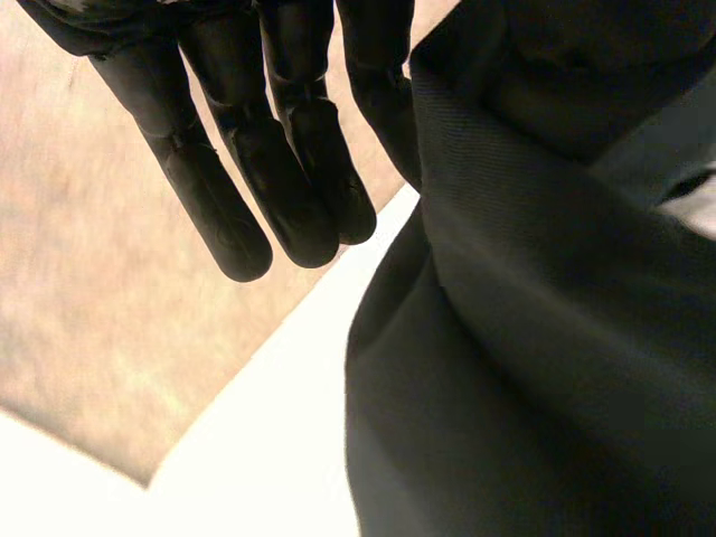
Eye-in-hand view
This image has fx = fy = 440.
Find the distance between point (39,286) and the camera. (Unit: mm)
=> 650 mm
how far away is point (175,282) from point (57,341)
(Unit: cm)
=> 19.2 cm
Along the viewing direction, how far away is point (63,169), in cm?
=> 63.9 cm
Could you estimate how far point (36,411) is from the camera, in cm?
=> 67.3 cm
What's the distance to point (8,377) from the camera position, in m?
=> 0.653 m
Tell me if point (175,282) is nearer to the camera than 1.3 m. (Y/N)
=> Y
